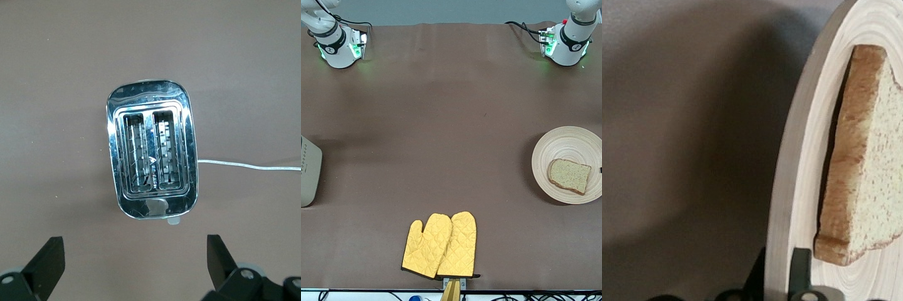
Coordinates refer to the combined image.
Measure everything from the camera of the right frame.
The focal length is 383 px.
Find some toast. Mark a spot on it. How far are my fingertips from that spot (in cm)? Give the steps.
Where the fingertips would meet: pixel (782, 285), depth ~ 16.4 cm
Toast: pixel (876, 165), depth ~ 21.8 cm
Ahead = object depth - fingertip depth = 21.8 - 16.4 = 5.4 cm
Right of the fingertips ~ 5.0 cm
Down from the fingertips ~ -4.8 cm
Straight-line distance = sqrt(ahead**2 + right**2 + down**2) = sqrt(5.4**2 + 5.0**2 + (-4.8)**2) = 8.8 cm
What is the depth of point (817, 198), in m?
0.192
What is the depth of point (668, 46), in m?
0.168
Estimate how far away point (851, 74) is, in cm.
20.4
